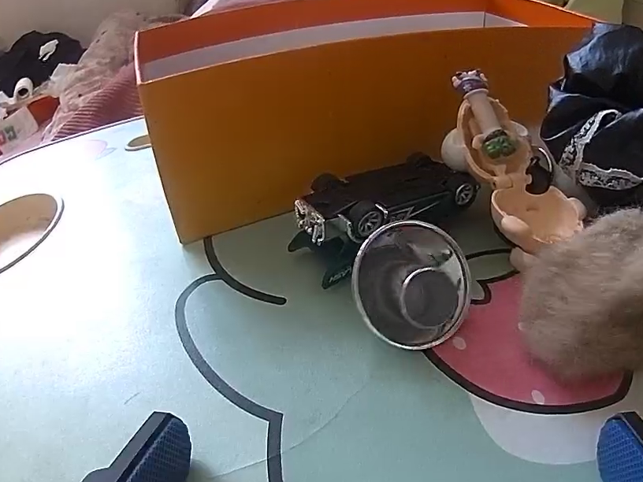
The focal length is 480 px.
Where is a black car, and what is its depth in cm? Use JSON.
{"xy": [339, 212], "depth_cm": 15.2}
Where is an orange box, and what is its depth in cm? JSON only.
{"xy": [265, 98], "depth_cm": 16.5}
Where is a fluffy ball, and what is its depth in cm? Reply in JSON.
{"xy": [611, 301], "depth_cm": 11.4}
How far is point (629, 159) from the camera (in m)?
0.14
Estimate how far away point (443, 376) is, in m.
0.14
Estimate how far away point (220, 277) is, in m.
0.17
